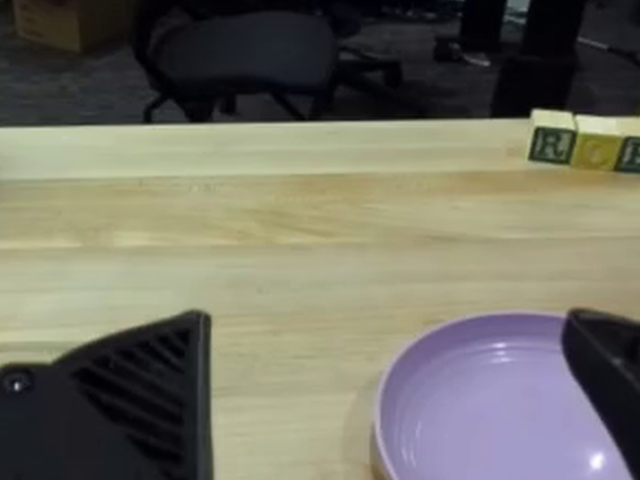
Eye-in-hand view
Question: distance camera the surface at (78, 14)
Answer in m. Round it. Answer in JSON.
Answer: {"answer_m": 3.10}

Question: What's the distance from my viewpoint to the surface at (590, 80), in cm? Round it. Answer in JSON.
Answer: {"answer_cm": 308}

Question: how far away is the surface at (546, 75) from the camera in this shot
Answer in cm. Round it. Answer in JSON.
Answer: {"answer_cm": 177}

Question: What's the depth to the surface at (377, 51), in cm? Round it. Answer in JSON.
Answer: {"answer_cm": 320}

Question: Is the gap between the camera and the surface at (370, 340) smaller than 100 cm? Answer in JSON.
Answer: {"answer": true}

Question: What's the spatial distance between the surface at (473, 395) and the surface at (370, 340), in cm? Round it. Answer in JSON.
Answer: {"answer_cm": 6}

